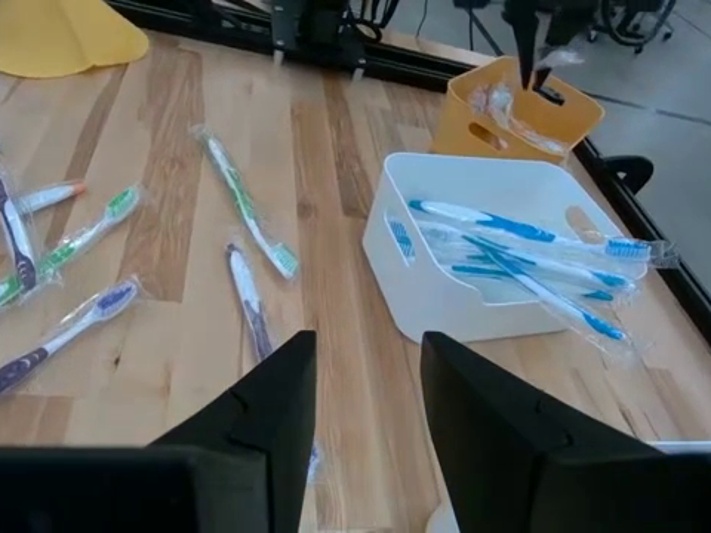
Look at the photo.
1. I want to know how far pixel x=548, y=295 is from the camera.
14.1 inches
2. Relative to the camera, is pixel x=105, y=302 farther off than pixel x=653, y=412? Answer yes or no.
No
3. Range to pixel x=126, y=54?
19.7 inches
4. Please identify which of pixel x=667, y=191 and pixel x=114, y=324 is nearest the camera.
Pixel x=114, y=324
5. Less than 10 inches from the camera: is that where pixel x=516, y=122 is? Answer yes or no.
No
